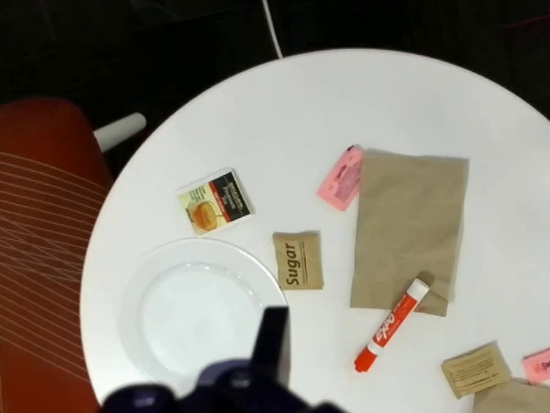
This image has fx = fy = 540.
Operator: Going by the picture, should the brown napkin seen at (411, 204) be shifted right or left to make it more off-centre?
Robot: right
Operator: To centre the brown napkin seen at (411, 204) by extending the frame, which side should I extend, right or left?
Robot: right
